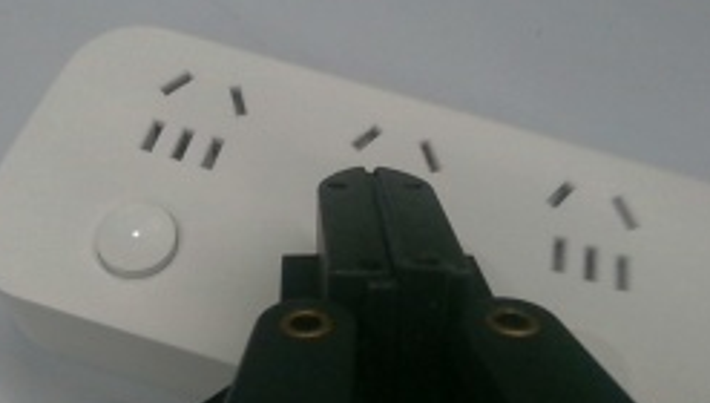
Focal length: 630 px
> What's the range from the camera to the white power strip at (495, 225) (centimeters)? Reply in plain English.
In this image, the depth of the white power strip at (495, 225) is roughly 13 centimeters.
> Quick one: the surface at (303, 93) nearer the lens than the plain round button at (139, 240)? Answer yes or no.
No.
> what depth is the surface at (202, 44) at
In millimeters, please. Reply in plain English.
The distance from the camera to the surface at (202, 44) is 136 millimeters.
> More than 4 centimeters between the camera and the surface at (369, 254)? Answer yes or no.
Yes.
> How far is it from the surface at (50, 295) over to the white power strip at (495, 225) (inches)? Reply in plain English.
As the crow flies, the surface at (50, 295) to the white power strip at (495, 225) is 3 inches.
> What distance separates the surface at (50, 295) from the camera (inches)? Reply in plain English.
The z-distance from the camera to the surface at (50, 295) is 4 inches.
